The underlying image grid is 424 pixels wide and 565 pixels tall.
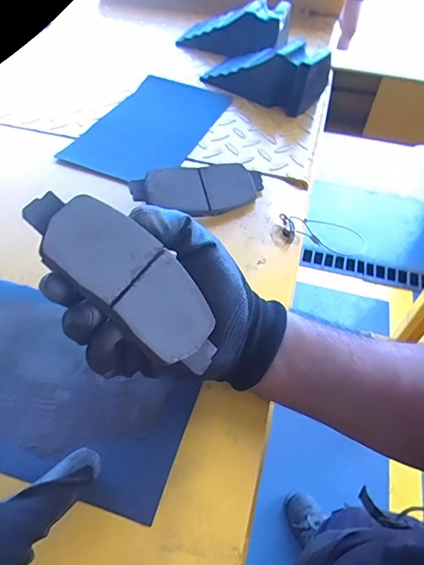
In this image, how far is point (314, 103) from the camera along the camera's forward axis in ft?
1.938

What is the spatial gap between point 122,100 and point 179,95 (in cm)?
8.2

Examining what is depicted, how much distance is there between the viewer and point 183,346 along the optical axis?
26.2 centimetres

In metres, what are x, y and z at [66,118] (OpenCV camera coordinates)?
(-0.196, -0.221, 0.553)

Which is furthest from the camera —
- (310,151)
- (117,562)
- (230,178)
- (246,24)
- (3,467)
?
(246,24)

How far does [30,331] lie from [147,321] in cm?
13.9

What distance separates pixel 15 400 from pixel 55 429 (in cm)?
4.1

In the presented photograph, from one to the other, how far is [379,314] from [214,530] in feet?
5.763

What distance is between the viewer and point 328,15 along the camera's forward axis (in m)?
0.831

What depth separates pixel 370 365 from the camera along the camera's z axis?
300 millimetres

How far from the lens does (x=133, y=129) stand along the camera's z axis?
1.800 feet

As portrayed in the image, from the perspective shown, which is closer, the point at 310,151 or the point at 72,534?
the point at 72,534

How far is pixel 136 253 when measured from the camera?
25.8 centimetres

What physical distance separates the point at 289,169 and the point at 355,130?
0.507 metres

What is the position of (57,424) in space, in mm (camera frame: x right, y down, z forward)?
(-111, 102, 295)

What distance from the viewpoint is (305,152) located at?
521 millimetres

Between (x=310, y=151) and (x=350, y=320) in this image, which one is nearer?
(x=310, y=151)

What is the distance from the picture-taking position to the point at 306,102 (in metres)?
0.568

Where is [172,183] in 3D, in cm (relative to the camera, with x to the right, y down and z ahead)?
(-4.1, -10.3, 42.5)

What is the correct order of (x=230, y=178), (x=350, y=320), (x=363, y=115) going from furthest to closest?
(x=350, y=320) → (x=363, y=115) → (x=230, y=178)

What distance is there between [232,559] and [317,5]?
0.960 meters

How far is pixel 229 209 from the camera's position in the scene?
1.402ft

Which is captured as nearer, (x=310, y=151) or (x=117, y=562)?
(x=117, y=562)
